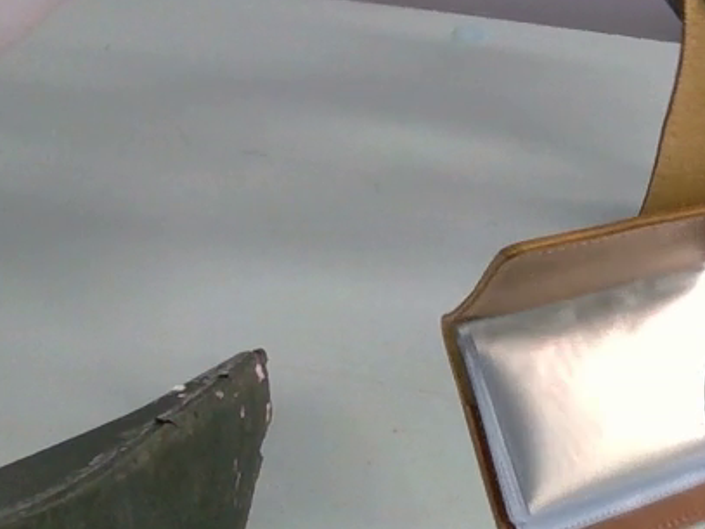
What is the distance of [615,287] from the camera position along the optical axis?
21.8 centimetres

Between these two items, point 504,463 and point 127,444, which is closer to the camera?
point 127,444

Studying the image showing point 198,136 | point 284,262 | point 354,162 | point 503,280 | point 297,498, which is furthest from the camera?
point 198,136

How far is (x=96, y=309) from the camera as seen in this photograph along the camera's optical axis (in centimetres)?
55.3

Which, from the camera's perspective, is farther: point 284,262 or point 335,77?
point 335,77

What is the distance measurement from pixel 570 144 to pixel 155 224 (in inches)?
13.11

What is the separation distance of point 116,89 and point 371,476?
46.7 centimetres

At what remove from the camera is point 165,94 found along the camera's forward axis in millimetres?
717

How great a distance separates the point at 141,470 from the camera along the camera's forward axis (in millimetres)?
100

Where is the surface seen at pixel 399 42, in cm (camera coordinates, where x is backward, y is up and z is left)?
(-72.7, 21.4, -4.8)

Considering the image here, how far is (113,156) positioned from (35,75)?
0.535 feet

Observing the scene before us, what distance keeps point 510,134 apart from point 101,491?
0.565 m

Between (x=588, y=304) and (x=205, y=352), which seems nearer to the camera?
(x=588, y=304)

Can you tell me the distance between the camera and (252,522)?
0.429 m

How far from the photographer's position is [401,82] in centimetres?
68.3

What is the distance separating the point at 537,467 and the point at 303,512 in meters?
0.246

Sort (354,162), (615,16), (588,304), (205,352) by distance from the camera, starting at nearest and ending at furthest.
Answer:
(588,304) < (205,352) < (354,162) < (615,16)

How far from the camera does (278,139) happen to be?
0.652 m

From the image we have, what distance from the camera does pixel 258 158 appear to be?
639mm

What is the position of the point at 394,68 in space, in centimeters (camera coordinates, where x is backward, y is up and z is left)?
(-69.8, 18.1, -4.1)

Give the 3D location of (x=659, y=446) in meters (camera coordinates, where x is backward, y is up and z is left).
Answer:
(-0.206, -0.054, -0.090)

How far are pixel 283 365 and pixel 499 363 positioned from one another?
11.62 inches

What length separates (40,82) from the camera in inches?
29.74
